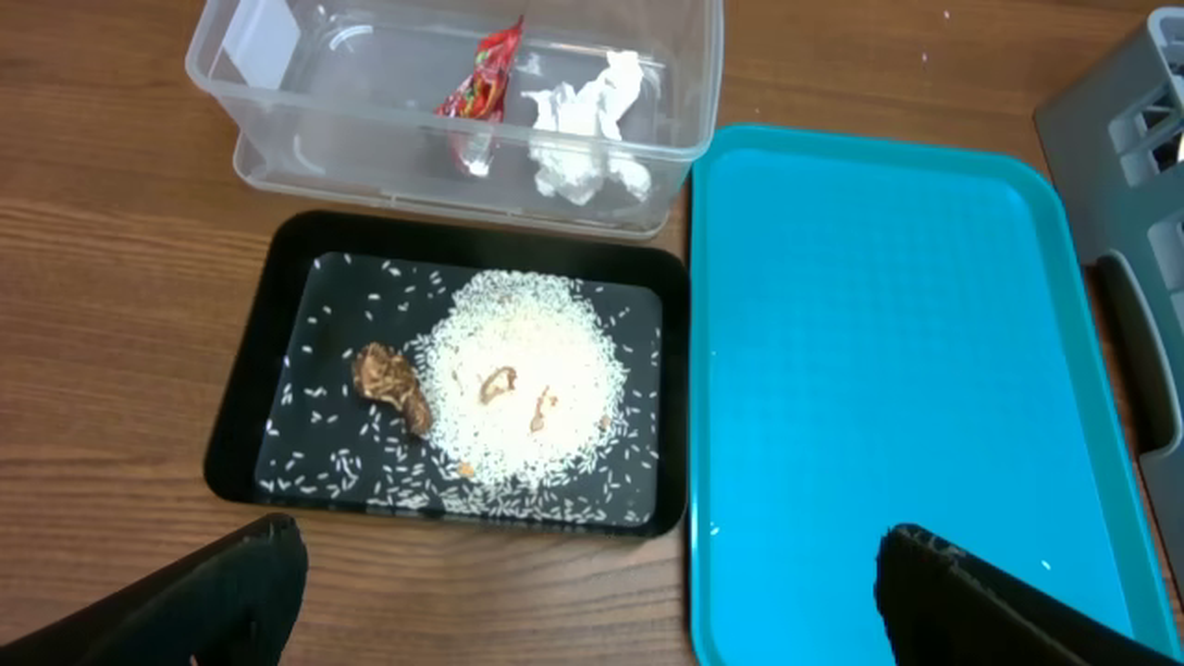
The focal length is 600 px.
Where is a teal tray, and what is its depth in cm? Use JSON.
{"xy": [901, 404], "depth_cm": 41.7}
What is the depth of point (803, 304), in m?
0.44
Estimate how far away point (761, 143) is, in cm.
48.0
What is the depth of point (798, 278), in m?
0.45
